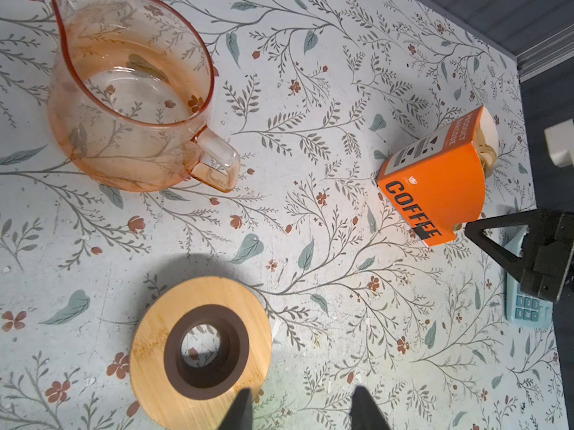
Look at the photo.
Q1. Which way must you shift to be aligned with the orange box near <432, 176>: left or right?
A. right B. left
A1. A. right

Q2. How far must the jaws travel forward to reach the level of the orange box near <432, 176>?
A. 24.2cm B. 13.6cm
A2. A. 24.2cm

